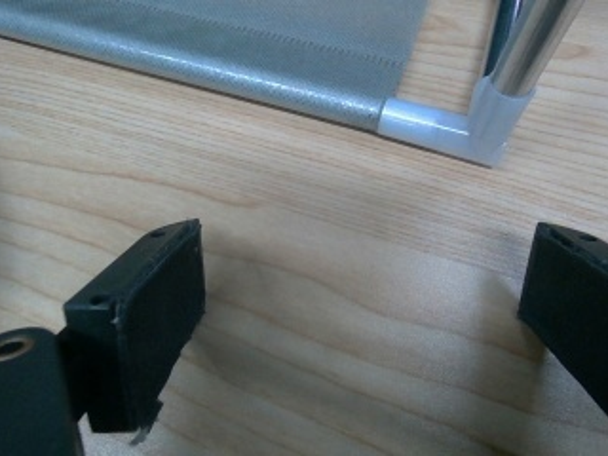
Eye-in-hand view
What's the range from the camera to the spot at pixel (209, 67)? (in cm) About 13.3 centimetres from the camera.
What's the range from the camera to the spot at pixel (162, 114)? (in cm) About 13.4 centimetres from the camera.
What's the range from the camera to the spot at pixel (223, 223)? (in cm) About 11.5 centimetres from the camera.
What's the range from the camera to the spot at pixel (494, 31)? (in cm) About 14.0 centimetres from the camera.
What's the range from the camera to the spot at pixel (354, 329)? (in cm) About 10.0 centimetres from the camera.
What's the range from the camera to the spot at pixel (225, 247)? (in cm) About 11.1 centimetres from the camera.
